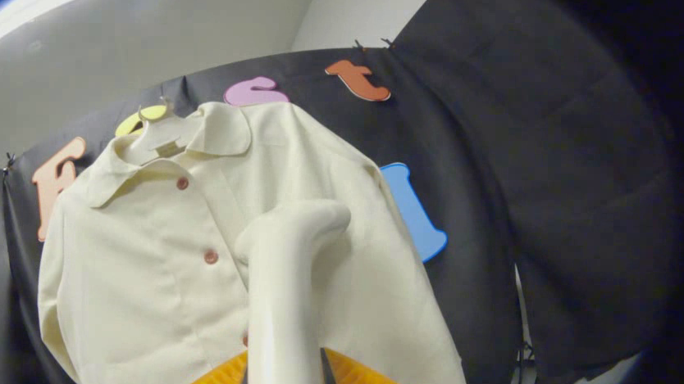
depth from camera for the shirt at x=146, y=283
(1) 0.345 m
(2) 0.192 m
2
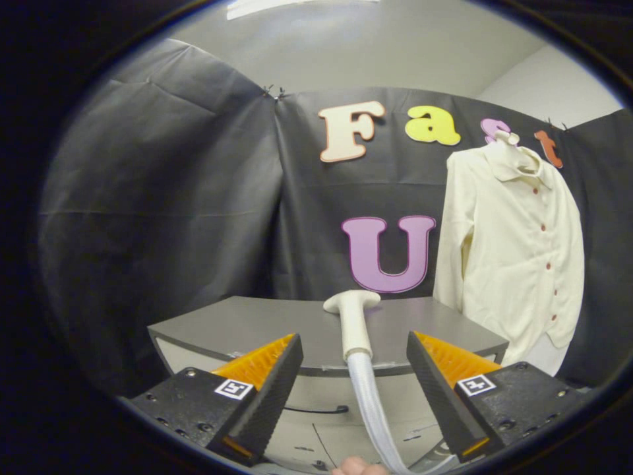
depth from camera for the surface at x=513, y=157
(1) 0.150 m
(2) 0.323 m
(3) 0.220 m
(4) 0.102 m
2
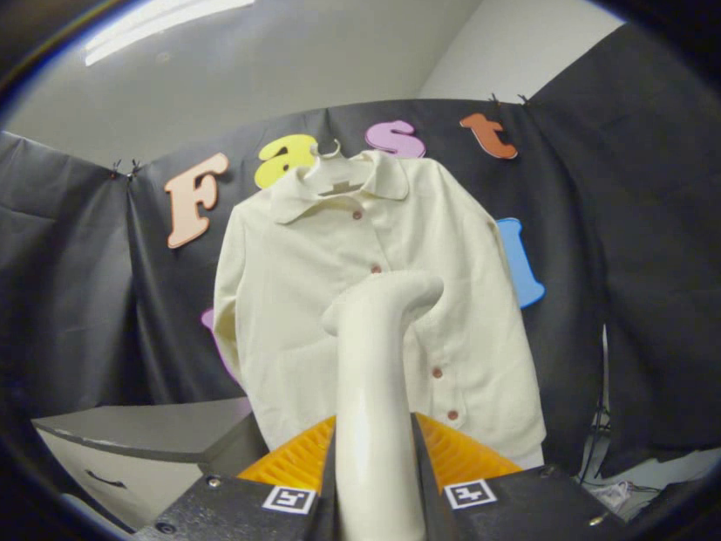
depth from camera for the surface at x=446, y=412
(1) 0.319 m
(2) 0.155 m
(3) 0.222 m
1
